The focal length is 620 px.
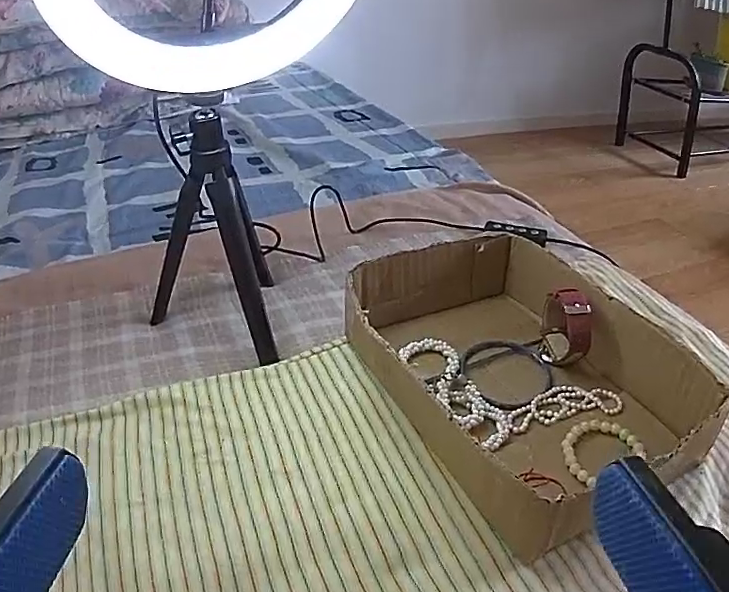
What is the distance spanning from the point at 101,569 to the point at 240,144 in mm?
808

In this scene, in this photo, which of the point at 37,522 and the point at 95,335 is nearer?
the point at 37,522

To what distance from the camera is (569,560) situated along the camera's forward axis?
318mm

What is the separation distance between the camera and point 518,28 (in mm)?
1890

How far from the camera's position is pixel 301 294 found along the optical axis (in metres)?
0.568

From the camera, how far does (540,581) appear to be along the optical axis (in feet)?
1.012

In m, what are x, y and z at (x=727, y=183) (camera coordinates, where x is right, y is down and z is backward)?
(1.187, -0.356, -1.736)

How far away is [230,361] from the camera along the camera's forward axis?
0.485 meters

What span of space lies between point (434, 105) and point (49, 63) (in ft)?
4.106

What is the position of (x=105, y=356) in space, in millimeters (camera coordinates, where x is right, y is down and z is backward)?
(-216, 52, -483)

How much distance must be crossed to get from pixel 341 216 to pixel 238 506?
0.419 meters

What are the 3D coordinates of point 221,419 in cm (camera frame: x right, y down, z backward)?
(-10.0, 8.7, -41.9)

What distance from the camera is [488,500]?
0.330 meters

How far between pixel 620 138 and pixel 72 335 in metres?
1.970

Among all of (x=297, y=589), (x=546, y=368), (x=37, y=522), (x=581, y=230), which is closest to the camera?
(x=37, y=522)

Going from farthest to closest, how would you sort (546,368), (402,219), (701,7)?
(701,7)
(402,219)
(546,368)

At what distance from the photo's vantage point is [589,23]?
1.964 m

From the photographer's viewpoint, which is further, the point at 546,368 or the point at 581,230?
the point at 581,230

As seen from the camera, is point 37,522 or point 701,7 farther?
point 701,7

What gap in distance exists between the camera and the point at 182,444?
1.305 feet

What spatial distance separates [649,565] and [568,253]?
1.892 ft

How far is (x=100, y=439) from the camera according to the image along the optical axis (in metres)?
0.397

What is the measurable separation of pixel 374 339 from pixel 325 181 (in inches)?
18.30
